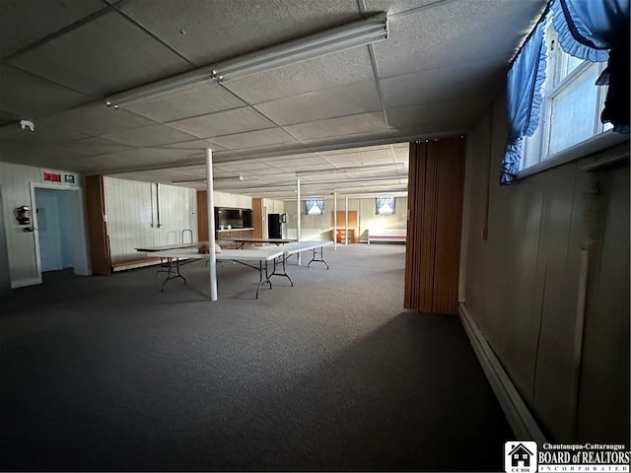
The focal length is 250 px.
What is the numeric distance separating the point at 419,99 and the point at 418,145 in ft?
3.62

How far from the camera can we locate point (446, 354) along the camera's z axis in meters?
2.32

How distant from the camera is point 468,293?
3.07 m

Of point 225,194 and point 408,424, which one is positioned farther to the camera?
point 225,194

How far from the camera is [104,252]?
19.3 feet

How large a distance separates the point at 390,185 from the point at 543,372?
25.9 ft

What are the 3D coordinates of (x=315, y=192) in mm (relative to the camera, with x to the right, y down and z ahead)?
(-21, -1872, 10570)

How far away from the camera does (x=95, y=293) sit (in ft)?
14.6

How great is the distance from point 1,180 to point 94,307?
3.47 metres

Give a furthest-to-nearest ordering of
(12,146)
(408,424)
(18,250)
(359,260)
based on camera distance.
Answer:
(359,260) > (18,250) > (12,146) > (408,424)

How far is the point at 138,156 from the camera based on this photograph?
4.35 metres

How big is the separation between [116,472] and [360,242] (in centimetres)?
1218

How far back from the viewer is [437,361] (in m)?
2.21

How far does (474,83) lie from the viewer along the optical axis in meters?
2.08

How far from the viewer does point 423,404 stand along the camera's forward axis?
5.48 ft

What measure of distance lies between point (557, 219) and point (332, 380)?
178cm

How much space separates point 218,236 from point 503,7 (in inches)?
371

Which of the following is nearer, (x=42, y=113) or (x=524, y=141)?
(x=524, y=141)

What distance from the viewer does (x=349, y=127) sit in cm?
312

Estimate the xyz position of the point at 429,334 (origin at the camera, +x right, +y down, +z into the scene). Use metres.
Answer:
(1.26, 1.09, 2.74)

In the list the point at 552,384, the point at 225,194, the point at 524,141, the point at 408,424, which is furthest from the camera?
the point at 225,194

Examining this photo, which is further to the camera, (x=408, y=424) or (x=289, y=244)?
(x=289, y=244)

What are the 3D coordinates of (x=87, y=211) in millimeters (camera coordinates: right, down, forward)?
(-5455, -601, 5922)
